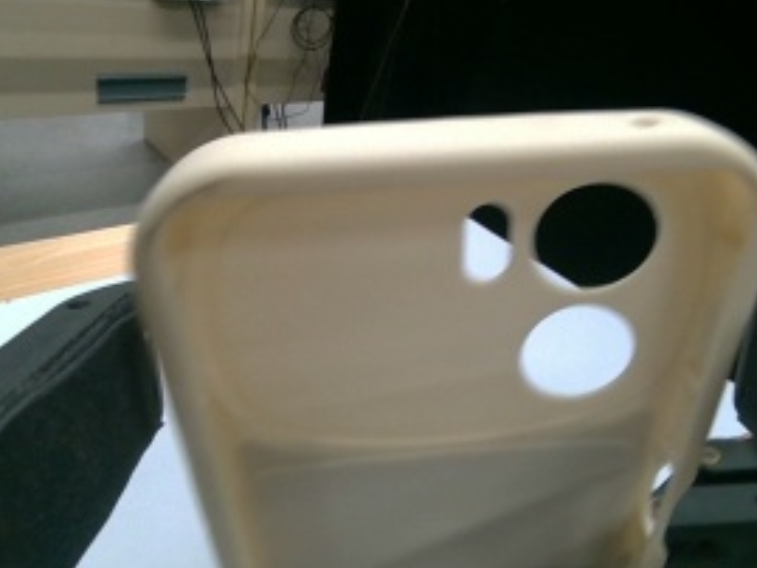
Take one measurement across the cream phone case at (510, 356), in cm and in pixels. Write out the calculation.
Actual size ≈ 7.5 cm
Opposite edges: (165, 369), (736, 349)
Size in pixels = √((736 − 165)² + (369 − 349)²) = 571 px
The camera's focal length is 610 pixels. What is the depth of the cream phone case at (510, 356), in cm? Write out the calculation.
Distance = focal length × actual size ÷ size in pixels = 610 × 7.5 ÷ 571 = 8.0 cm
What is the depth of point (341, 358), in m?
0.079
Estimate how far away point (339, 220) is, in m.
0.068
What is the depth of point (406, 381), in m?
0.082
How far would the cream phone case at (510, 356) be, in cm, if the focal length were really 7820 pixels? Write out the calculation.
Distance = focal length × actual size ÷ size in pixels = 7820 × 7.5 ÷ 571 = 102.7 cm
